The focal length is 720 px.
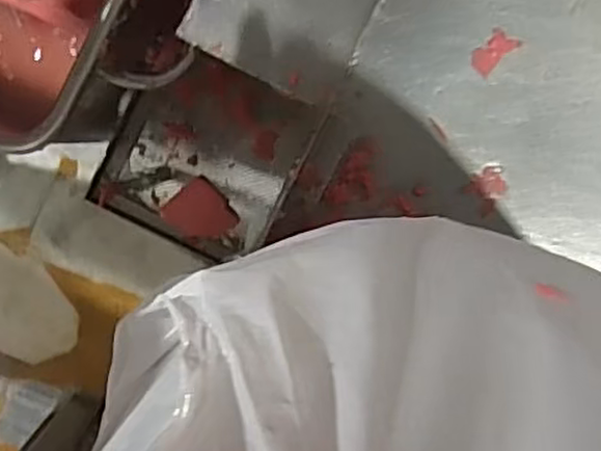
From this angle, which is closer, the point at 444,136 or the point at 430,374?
the point at 430,374

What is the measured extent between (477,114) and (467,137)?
0.073 ft

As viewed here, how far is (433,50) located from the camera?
0.639 m

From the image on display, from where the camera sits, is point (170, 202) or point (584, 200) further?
point (170, 202)

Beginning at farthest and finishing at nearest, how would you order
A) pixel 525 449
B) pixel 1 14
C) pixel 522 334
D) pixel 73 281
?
pixel 73 281 > pixel 1 14 > pixel 522 334 > pixel 525 449

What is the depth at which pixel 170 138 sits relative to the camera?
2.984ft

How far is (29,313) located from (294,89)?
37.55 inches

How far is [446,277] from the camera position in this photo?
341 mm

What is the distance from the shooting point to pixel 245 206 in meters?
0.913

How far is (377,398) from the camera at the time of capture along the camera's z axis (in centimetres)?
24.6

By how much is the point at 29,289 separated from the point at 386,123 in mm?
971

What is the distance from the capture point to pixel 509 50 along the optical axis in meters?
0.638

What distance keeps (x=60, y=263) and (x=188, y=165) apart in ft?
1.861

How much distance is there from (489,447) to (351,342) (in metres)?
0.062

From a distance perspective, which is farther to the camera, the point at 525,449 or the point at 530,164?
the point at 530,164

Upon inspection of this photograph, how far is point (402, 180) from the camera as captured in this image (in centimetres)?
65.7

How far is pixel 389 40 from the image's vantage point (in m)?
0.636

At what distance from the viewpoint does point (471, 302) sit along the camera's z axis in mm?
322

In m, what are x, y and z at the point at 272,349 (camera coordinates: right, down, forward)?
(-0.010, 0.045, 0.264)

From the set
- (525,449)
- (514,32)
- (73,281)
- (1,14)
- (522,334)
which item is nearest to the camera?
(525,449)

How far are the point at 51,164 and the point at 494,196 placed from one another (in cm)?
94.9

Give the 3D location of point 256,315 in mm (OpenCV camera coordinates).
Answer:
(-17, 36, 290)

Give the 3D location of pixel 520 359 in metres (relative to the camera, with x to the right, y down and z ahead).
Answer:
(0.088, 0.053, 0.287)
